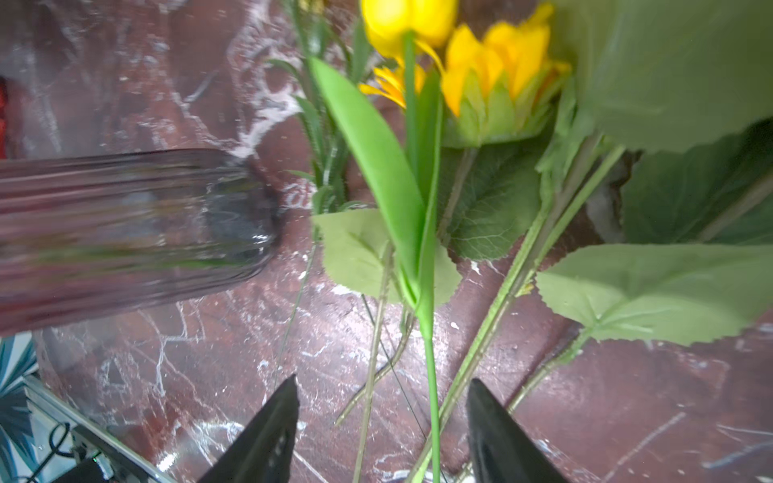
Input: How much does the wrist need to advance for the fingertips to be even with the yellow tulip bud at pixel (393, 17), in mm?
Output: Around 54 mm.
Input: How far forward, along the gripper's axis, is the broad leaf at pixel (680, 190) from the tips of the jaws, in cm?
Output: Around 4.9 cm.
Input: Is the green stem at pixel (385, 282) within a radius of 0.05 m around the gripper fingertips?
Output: Nope.
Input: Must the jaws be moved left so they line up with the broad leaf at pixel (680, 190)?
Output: Nope.
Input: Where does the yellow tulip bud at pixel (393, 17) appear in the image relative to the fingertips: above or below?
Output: Above.
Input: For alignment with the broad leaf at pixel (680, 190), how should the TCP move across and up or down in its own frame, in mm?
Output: Right by 126 mm and up by 53 mm.
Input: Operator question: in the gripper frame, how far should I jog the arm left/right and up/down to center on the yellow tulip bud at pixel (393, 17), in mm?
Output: Right by 4 mm and up by 110 mm.
